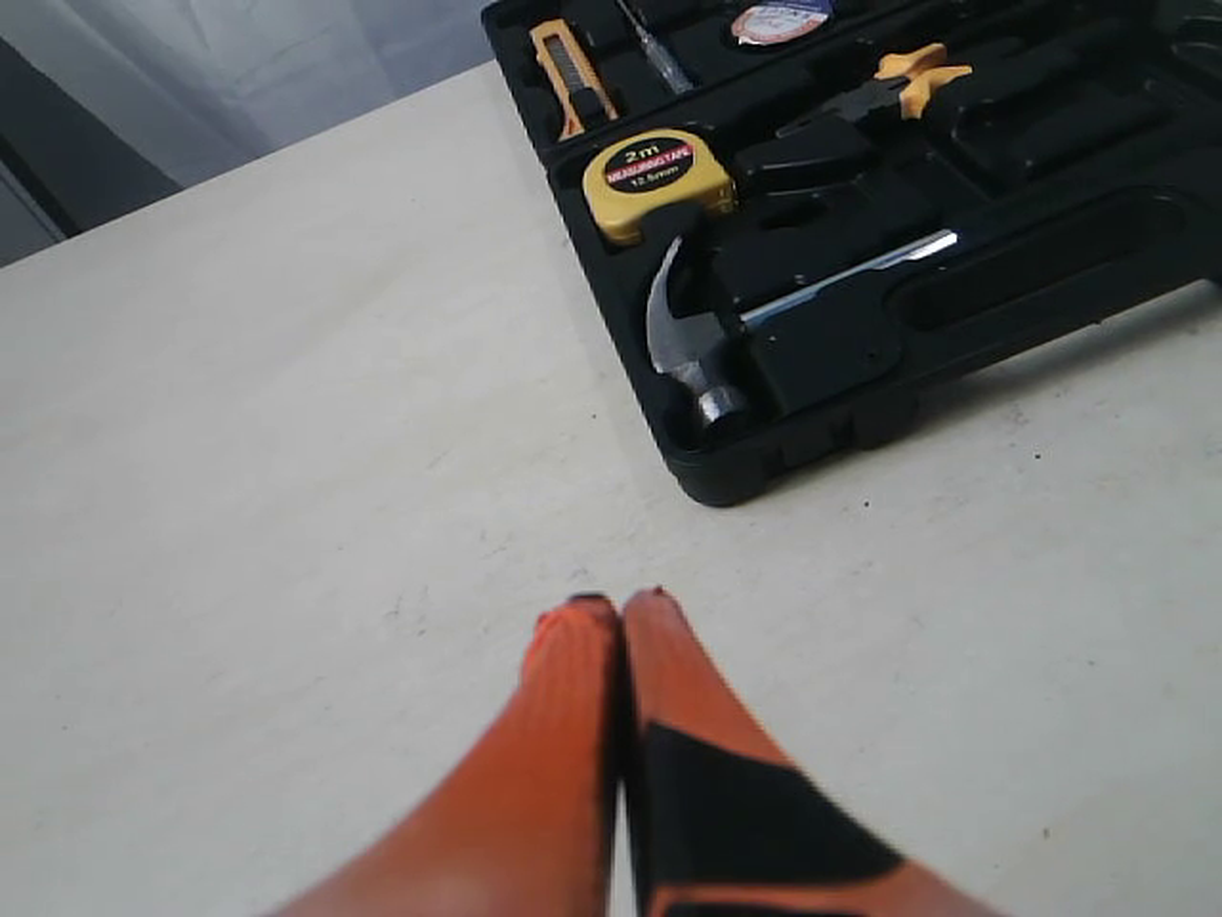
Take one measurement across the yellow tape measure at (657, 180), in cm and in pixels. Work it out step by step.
Real size ≈ 5.7 cm
Opposite edges: (588, 205), (716, 161)
Size in the image = sqrt((716 - 588)^2 + (205 - 161)^2) = 135 px
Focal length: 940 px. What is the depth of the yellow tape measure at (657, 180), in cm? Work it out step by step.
Distance = focal length * real size / size in the image = 940 * 5.7 / 135 = 39.7 cm
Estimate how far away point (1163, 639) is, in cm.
24.4
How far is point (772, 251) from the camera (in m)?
0.349
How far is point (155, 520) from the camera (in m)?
0.395
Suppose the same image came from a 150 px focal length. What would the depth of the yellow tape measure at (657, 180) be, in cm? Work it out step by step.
Distance = focal length * real size / size in the image = 150 * 5.7 / 135 = 6.3 cm
